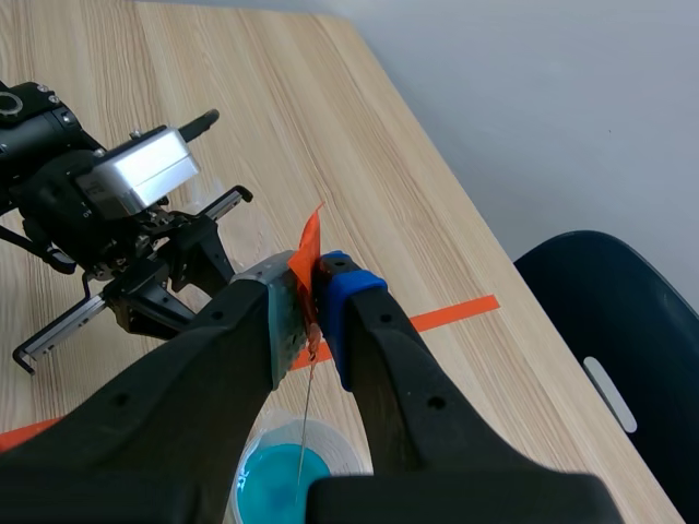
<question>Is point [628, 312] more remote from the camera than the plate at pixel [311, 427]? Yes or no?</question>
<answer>Yes.</answer>
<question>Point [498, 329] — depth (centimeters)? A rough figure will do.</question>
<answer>Approximately 54 cm.</answer>
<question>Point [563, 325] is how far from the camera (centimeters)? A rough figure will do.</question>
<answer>Approximately 62 cm.</answer>
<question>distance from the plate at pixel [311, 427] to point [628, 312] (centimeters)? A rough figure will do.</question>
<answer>Approximately 44 cm.</answer>
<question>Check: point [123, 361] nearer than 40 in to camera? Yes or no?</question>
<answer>Yes.</answer>
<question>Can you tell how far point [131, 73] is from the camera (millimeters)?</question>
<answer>Approximately 599 mm.</answer>
